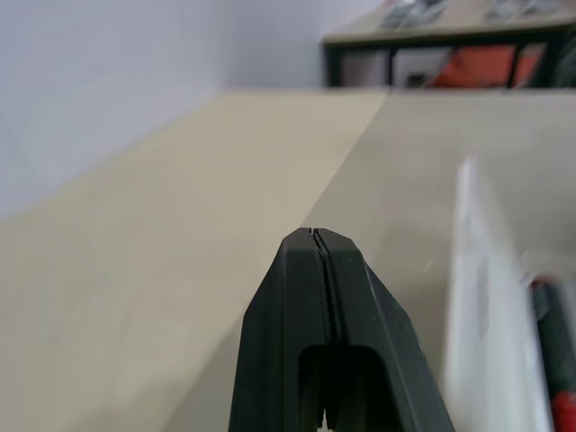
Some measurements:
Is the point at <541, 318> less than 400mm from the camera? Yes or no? yes
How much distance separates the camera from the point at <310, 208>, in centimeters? approx. 36.1cm
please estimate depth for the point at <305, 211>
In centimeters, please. approx. 35.9cm
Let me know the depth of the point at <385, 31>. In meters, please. approx. 0.962m
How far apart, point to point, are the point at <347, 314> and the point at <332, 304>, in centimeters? approx. 0.4cm
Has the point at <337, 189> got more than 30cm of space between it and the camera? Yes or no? yes
